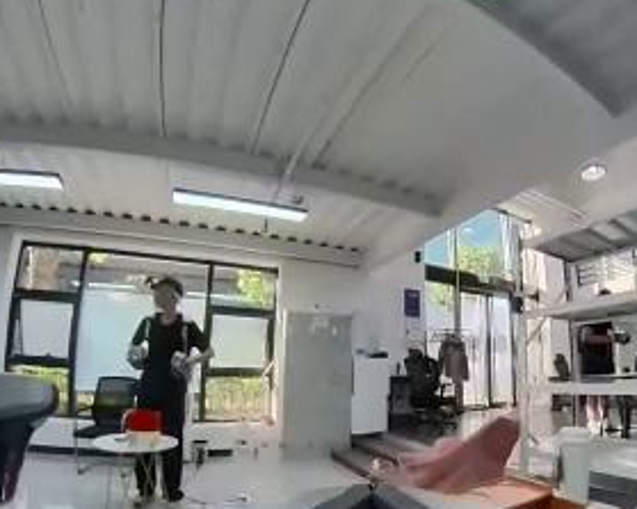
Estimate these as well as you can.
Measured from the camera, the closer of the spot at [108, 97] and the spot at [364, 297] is the spot at [108, 97].
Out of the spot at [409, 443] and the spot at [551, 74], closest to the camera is the spot at [551, 74].
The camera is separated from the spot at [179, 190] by 9.8 ft.
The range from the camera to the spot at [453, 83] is 6.9 ft.
